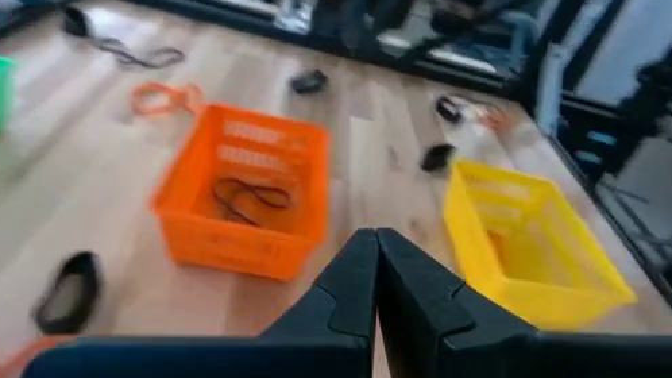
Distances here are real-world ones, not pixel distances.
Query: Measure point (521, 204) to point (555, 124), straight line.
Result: About 32.2 centimeters.
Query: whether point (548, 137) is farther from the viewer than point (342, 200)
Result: Yes
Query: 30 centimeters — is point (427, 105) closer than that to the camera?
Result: No
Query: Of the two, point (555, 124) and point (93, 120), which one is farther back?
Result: Looks like point (555, 124).
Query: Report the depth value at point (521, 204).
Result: Point (521, 204) sits about 43.8 centimeters away.
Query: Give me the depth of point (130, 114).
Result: That's 43.9 centimeters.
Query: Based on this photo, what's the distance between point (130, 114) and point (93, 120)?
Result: Best guess: 3.6 centimeters.
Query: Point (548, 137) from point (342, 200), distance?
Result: ~42.1 centimeters
